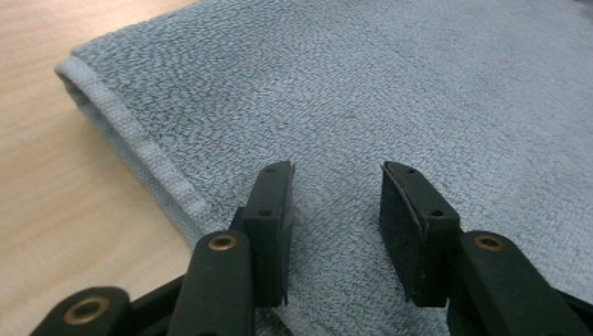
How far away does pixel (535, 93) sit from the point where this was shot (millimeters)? 179 millimeters
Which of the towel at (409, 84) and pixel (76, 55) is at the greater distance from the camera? The towel at (409, 84)
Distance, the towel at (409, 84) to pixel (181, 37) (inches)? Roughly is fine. 4 inches
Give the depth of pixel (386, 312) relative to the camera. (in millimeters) 87 millimeters
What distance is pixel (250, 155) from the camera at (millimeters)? 107 millimeters
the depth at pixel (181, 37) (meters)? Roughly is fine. 0.12 meters
